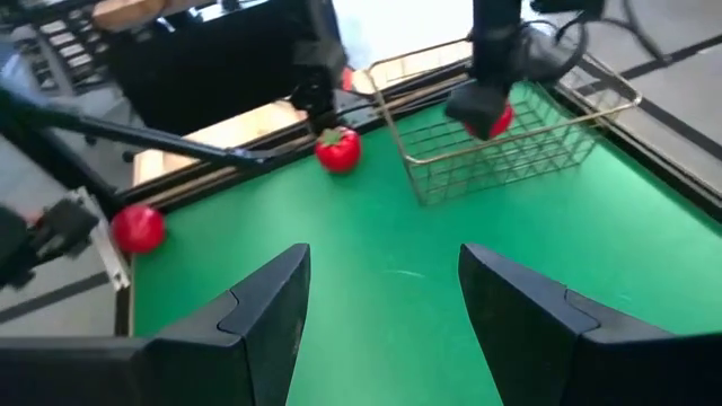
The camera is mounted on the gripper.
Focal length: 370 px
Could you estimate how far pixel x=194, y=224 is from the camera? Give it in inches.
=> Approximately 22.8 inches.
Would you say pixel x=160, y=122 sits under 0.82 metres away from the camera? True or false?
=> False.
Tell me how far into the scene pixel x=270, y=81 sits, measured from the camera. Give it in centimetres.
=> Approximately 157.4 centimetres.
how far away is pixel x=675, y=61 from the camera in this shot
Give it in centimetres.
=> Approximately 202.7 centimetres.
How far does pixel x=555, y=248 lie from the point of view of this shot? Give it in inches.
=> Approximately 17.9 inches.
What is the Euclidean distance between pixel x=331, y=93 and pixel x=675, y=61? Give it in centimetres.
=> Approximately 241.0 centimetres.
